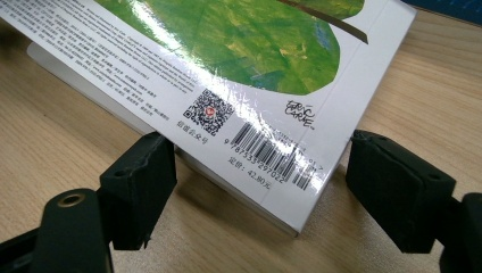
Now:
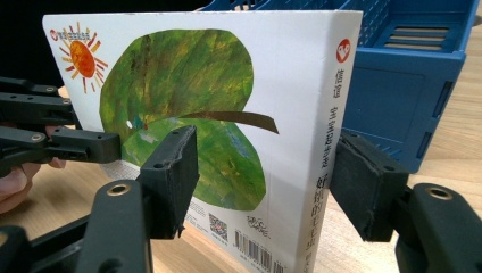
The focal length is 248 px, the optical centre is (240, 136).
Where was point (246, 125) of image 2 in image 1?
moved
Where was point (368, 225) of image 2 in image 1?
on the gripper
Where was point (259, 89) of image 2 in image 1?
moved
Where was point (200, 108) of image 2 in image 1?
moved
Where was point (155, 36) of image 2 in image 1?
out of view
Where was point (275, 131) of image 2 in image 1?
moved
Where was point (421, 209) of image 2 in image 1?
on the gripper
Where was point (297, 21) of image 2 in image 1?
out of view
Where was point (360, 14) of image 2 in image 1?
out of view
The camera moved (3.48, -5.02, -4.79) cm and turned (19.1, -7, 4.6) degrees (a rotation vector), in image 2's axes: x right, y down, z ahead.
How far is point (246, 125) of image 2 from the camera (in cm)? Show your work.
In image 1: it moved, so can't triangulate
Depth by eye ≈ 8.6 cm
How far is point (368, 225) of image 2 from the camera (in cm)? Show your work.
In image 1: it moves with the camera, so can't triangulate
Depth by eye ≈ 7.3 cm
